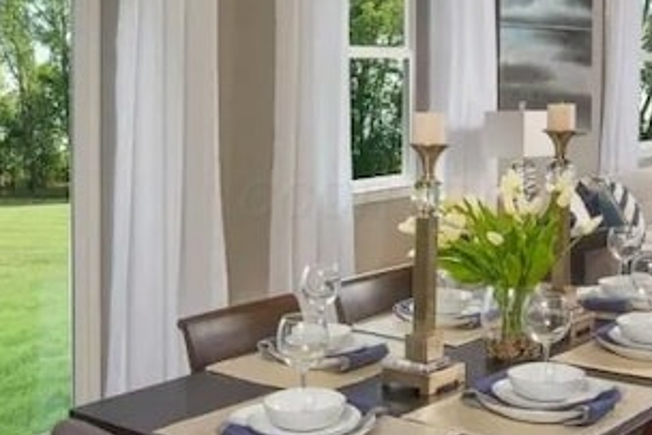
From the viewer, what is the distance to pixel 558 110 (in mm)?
2959

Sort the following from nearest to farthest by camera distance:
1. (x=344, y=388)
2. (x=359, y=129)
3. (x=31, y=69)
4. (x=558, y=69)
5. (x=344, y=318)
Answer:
(x=344, y=388), (x=344, y=318), (x=31, y=69), (x=359, y=129), (x=558, y=69)

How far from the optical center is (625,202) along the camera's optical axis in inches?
249

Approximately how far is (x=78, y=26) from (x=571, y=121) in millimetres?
2221

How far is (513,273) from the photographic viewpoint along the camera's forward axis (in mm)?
2409

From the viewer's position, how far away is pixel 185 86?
437 cm

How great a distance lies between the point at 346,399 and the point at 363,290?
1113 mm

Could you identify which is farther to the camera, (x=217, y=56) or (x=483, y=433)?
(x=217, y=56)

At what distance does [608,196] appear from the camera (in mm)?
6187

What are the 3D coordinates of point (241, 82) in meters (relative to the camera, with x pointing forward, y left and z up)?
(4.85, 0.39, 0.63)

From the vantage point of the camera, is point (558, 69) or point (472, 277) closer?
point (472, 277)

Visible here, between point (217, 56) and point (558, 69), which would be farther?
point (558, 69)

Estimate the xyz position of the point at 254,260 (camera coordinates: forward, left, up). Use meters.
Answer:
(4.97, 0.34, -0.20)

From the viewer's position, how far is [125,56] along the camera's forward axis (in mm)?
4172

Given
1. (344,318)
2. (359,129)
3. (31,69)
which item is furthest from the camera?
(359,129)

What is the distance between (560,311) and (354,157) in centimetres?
330

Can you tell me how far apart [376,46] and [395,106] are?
1.23ft

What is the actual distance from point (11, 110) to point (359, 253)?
208 centimetres

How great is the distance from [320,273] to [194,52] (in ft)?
7.38

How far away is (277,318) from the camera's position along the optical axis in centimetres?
286

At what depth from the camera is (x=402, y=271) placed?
11.1 feet

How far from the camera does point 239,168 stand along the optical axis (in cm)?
488

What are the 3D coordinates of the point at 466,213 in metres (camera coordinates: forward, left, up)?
(2.43, -0.33, 0.01)
